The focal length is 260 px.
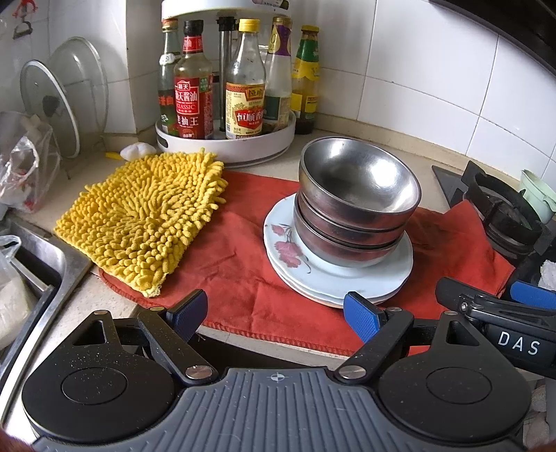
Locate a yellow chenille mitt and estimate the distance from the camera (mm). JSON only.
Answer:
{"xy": [145, 223], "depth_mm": 307}

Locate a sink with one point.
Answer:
(41, 264)

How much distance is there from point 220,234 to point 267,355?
15.7 cm

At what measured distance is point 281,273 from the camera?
10.52 inches

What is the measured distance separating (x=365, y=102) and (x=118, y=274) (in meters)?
0.625

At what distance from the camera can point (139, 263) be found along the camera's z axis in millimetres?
252

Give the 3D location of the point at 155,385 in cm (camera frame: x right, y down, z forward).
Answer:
(-3.0, 3.8, 5.1)

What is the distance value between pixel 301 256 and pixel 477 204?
369mm

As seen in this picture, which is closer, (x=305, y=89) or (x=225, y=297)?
(x=225, y=297)

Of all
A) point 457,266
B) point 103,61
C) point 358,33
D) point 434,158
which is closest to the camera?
point 457,266

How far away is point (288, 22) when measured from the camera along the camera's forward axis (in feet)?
1.082

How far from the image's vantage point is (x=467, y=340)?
70 mm

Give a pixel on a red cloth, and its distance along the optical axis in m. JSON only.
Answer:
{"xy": [250, 278], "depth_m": 0.276}

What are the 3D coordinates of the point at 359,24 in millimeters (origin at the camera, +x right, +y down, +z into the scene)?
(191, -479, 430)

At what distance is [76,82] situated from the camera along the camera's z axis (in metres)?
0.331

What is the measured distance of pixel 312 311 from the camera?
9.99 inches

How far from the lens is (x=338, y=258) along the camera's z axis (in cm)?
24.2

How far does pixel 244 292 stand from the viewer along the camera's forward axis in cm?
26.4

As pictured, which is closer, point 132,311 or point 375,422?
point 375,422

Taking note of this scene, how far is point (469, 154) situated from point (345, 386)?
2.445ft
